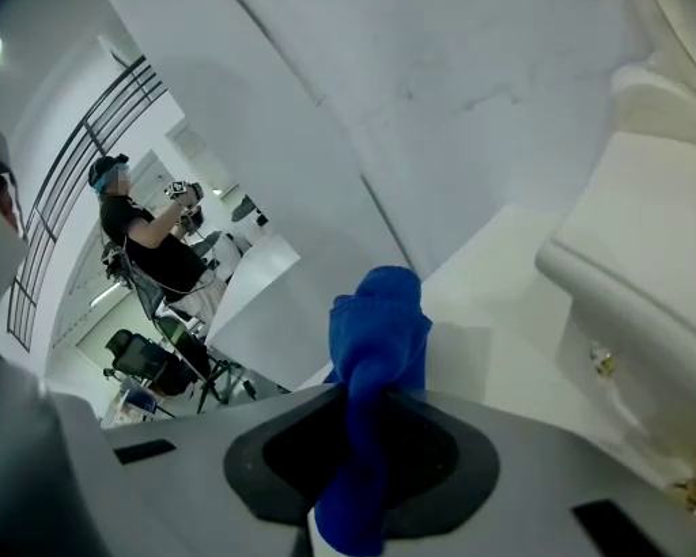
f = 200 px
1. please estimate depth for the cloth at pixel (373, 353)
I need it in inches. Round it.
4 in
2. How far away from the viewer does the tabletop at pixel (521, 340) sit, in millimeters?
105 mm
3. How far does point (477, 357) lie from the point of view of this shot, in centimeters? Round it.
12 cm
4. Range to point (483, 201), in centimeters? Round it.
23 cm
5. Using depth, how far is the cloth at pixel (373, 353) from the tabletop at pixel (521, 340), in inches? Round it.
4 in
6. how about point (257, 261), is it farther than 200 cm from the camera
Nope
